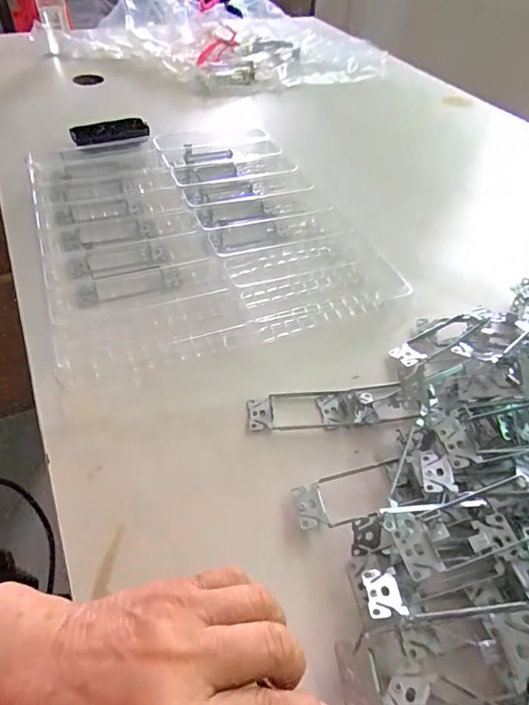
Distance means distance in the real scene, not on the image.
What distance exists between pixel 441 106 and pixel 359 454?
79.6cm

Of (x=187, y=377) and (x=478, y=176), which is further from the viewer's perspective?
(x=478, y=176)

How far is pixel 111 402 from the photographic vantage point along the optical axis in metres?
0.373

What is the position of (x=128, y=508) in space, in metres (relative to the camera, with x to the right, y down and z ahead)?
(-0.095, 0.109, 0.317)

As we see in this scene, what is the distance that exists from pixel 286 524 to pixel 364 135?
2.906 ft

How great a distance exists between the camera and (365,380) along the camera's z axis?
1.328ft

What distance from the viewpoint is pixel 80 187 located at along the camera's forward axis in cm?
57.0

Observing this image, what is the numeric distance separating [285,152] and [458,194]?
37.5 centimetres

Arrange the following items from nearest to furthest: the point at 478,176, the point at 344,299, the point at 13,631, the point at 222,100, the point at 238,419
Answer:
the point at 13,631
the point at 238,419
the point at 344,299
the point at 222,100
the point at 478,176

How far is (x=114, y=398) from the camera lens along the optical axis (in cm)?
37.6

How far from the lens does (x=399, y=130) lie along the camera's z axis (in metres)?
0.961

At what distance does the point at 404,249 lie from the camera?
40.33 inches

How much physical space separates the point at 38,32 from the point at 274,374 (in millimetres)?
910

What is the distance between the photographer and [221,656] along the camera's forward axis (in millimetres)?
203

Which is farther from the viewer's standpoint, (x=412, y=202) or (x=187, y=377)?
(x=412, y=202)

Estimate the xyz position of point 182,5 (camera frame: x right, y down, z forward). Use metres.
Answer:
(-0.171, -0.728, 0.954)

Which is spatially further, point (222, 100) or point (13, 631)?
point (222, 100)

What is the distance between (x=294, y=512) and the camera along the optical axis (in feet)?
1.060

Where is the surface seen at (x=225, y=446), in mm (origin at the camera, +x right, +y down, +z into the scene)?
(-31, 73, 355)

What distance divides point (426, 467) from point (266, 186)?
435 millimetres

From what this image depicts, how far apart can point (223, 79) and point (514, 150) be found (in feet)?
1.893

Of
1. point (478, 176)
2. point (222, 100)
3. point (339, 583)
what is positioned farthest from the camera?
point (478, 176)

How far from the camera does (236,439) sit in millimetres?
360
